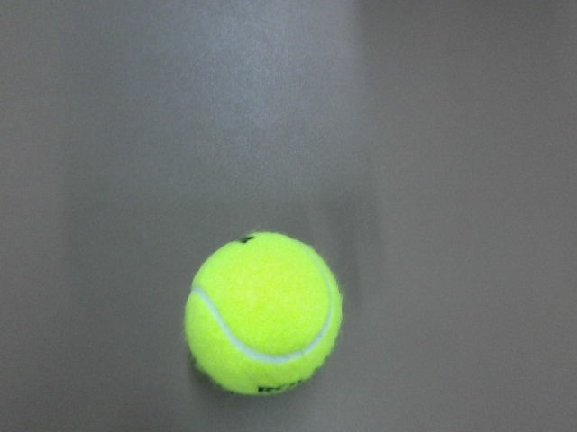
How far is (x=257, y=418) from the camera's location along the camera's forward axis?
204 millimetres

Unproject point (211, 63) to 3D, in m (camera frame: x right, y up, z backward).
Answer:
(-0.044, 0.086, -0.236)

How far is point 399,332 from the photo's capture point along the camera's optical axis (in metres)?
0.221

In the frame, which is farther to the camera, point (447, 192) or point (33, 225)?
point (447, 192)

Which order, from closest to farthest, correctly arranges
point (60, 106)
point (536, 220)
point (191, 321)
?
point (191, 321) → point (60, 106) → point (536, 220)

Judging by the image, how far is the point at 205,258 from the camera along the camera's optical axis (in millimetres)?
216

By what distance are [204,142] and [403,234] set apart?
4.76 inches

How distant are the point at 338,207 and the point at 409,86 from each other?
8.8cm

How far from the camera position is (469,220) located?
0.238 metres

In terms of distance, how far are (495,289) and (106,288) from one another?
0.682 feet

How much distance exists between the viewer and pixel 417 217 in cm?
23.4

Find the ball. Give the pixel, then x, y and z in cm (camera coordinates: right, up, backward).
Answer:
[263,311], at (-0.9, -3.6, -15.3)

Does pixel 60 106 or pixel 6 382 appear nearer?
pixel 6 382

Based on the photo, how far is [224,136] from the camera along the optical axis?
0.229 metres

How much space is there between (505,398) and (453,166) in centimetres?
13.0

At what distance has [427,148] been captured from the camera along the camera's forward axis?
0.797ft

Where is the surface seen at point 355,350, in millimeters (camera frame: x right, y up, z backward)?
(35, -71, -216)

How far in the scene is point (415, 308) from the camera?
0.735 feet
